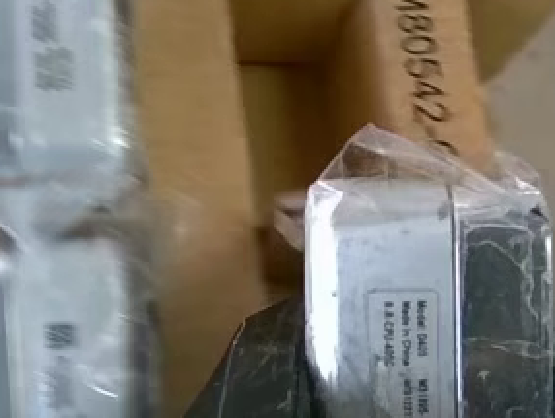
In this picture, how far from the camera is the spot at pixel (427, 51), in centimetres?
Roughly 12.5 centimetres
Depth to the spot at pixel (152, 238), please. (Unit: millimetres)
Roughly 102 millimetres
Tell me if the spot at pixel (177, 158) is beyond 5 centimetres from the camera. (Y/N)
Y
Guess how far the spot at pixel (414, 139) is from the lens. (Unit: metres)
Roughly 0.119 metres
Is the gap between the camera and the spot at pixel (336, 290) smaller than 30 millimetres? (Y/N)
N
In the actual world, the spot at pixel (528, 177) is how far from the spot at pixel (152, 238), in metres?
Roughly 0.049 metres
